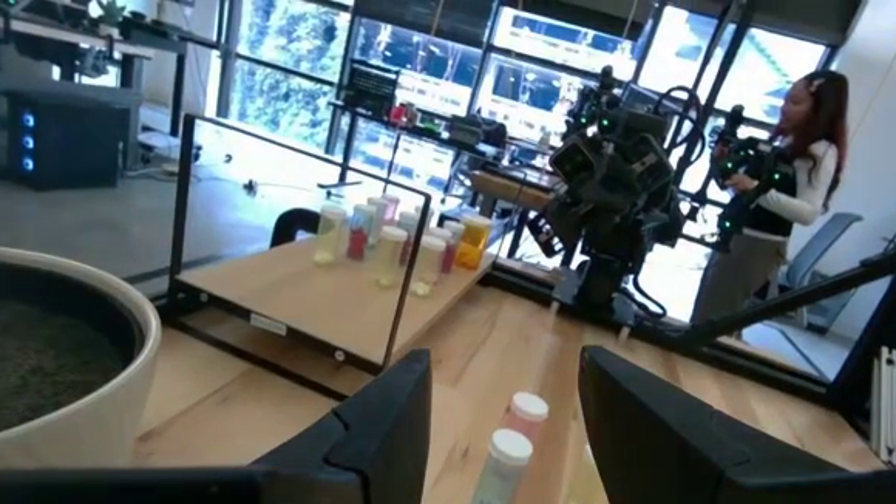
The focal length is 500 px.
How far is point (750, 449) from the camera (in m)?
0.062
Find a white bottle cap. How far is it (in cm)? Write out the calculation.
Position in the image: (510, 447)
Edges: (492, 440), (530, 453)
Span in pixels = √((530 − 492)² + (453 − 440)²) = 40 px
Physical span ≈ 2.4 cm
Depth = focal length × physical span ÷ span in pixels = 500 × 2.4 ÷ 40 = 30.0 cm
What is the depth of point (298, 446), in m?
0.064
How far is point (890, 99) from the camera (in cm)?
332.8
